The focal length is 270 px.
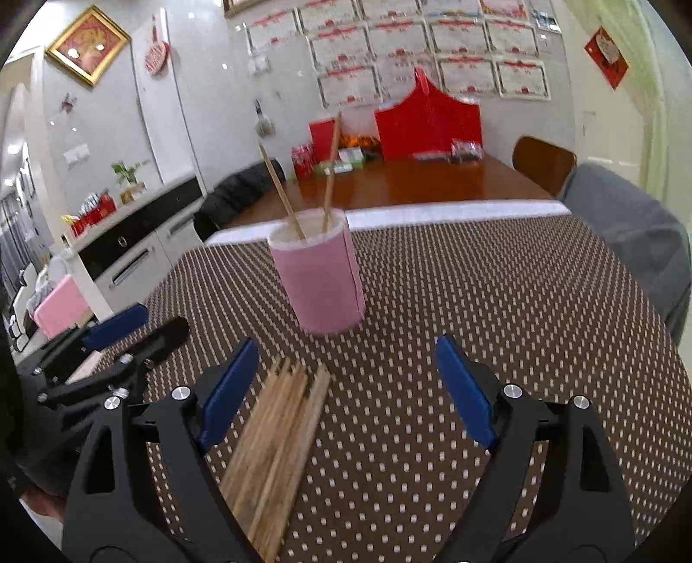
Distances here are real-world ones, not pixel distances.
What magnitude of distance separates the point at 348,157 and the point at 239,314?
86.3 centimetres

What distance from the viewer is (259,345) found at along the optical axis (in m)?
0.28

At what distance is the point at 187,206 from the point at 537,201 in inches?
61.12

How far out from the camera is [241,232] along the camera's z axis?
0.58 metres

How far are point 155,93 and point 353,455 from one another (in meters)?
1.89

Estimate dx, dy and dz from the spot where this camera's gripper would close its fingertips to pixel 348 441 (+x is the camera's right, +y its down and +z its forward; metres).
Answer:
(-0.001, 0.096, 0.042)

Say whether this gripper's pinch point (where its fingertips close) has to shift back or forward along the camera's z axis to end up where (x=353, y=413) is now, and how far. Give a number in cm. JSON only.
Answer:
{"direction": "forward", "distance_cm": 6.4}

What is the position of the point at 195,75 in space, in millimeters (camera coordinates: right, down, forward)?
(-837, -1055, 1007)

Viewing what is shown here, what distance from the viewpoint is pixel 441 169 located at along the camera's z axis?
73.5cm

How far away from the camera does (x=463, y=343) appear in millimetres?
226

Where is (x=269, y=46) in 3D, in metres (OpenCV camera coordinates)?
(-0.372, -1.050, 0.909)

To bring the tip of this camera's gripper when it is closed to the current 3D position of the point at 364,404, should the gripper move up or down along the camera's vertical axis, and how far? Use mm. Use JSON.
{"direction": "down", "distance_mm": 76}

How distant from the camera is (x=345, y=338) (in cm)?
26.6

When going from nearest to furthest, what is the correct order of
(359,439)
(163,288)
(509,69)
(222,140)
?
1. (359,439)
2. (163,288)
3. (509,69)
4. (222,140)

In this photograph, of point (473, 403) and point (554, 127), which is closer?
point (473, 403)

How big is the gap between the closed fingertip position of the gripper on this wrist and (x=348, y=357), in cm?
12.6

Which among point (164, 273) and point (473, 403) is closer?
point (473, 403)

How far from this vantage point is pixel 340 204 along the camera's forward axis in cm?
60.8

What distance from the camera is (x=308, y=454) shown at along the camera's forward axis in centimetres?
16.5

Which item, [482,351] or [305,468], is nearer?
[305,468]

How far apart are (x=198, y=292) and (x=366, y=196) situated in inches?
16.94

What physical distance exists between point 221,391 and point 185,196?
1.53 m

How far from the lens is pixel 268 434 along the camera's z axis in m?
0.18

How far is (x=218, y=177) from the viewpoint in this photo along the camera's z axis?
135.5 centimetres

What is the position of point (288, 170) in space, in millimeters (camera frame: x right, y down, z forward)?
(-301, -485, 1273)

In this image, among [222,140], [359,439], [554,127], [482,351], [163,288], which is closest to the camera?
[359,439]

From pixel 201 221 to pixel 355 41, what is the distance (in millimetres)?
984
